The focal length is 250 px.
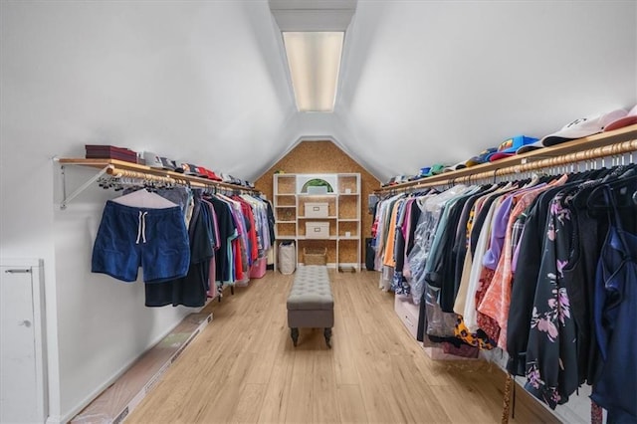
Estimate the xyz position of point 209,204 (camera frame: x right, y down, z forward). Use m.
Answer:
(-0.98, -0.07, 2.26)

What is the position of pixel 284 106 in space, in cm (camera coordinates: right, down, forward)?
(-44, -133, 319)

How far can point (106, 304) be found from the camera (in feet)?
5.64

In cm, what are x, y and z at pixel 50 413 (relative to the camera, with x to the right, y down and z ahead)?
(-152, 114, 142)

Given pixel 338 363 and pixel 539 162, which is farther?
pixel 338 363

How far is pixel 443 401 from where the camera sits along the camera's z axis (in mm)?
1617

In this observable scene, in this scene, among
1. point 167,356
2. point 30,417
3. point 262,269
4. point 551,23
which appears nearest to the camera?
point 551,23

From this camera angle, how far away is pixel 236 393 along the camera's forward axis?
168 cm

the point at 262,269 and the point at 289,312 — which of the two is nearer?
the point at 289,312

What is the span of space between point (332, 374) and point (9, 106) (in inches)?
94.6

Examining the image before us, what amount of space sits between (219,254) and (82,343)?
104 centimetres

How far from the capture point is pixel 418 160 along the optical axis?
296cm

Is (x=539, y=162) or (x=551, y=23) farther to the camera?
(x=539, y=162)

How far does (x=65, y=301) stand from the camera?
1447 mm

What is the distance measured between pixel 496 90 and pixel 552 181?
63cm

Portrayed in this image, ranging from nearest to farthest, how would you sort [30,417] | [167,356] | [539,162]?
[539,162]
[30,417]
[167,356]

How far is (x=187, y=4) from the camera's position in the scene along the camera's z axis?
4.17 feet

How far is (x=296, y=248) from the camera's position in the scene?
5.07m

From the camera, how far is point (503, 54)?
3.96 feet

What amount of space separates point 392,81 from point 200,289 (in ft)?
7.13

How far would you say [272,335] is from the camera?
244cm

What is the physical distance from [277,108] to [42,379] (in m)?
2.95

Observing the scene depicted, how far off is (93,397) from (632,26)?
3.16 meters
